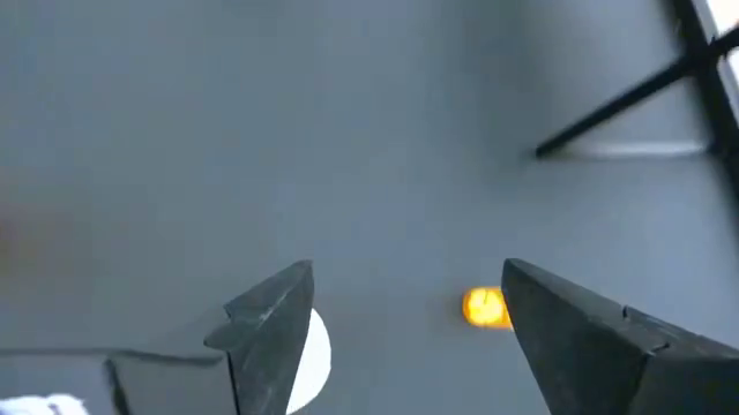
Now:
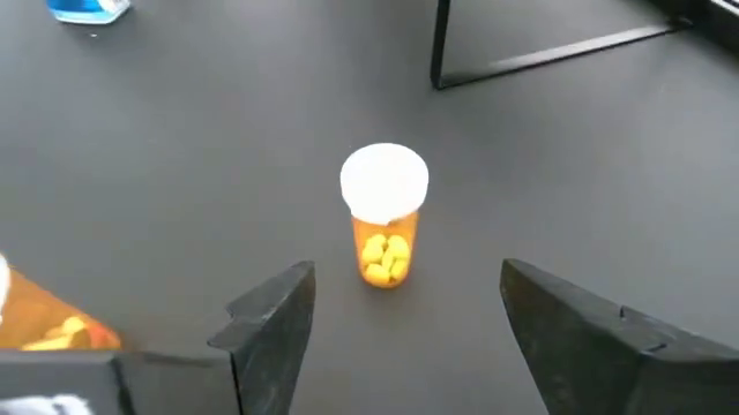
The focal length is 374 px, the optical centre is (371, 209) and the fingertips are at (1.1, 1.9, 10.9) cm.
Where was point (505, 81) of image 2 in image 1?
[594, 166]
